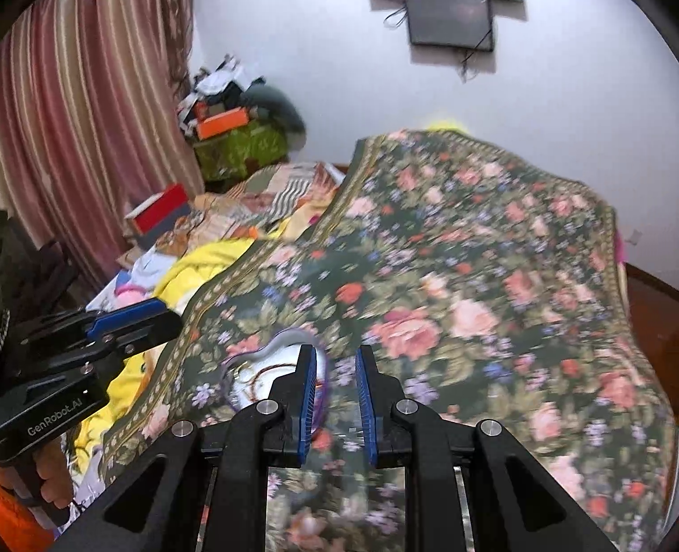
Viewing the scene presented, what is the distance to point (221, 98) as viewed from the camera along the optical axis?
113.1cm

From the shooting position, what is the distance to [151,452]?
0.050 meters

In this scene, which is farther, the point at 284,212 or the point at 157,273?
the point at 284,212

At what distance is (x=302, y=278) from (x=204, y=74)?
64.80 inches

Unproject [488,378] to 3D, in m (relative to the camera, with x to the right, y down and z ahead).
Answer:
(0.126, 0.085, 0.197)

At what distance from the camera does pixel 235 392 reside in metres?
0.210

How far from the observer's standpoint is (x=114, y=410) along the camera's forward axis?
0.303m

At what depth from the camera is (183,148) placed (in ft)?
4.434

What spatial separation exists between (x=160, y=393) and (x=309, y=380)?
0.279 m

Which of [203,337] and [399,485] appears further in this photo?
[203,337]

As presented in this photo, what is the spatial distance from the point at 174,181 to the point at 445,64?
1613 millimetres

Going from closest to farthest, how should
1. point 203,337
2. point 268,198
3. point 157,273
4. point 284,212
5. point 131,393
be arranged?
point 203,337
point 131,393
point 157,273
point 284,212
point 268,198

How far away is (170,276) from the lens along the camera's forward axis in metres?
0.440

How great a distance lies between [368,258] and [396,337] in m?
0.123

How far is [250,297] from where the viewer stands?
1.015 feet

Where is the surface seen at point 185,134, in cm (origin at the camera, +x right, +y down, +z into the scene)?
(-90.4, -85.3, 129.3)

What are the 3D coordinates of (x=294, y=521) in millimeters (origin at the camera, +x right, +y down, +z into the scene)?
(-32, 183, 143)

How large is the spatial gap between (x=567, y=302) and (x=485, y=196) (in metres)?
0.278

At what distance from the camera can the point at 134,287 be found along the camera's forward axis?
52.4cm

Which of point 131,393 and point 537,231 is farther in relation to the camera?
point 537,231

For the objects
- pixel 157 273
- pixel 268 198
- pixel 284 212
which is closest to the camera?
pixel 157 273

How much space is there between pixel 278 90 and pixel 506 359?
1.599m

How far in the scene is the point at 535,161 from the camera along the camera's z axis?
1000 mm
